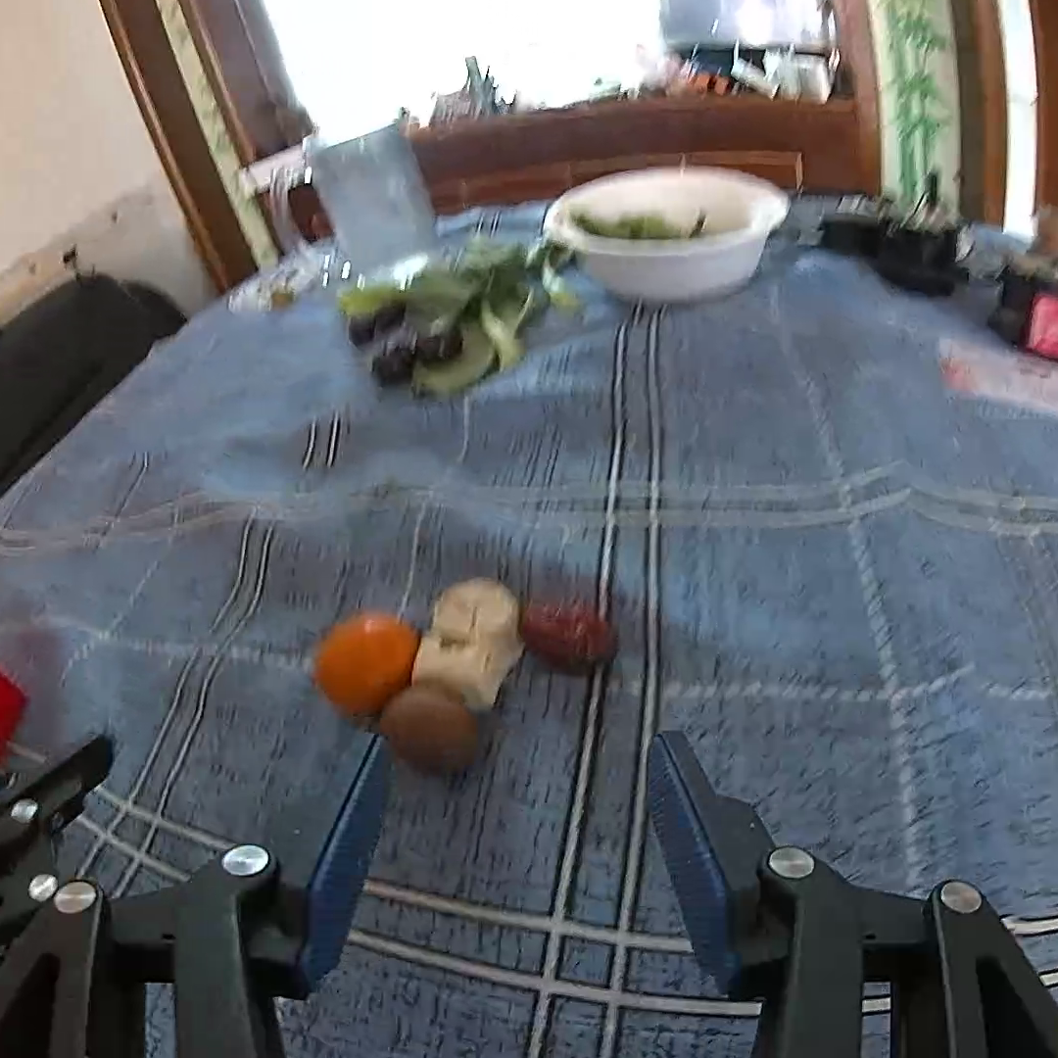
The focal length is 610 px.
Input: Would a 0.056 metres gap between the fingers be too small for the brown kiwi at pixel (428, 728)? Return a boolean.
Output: false
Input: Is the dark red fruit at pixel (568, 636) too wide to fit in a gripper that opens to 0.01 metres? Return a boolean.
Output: true
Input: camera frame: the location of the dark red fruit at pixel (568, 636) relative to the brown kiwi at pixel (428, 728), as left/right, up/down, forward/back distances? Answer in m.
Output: 0.037 metres to the right, 0.023 metres up and 0.017 metres forward
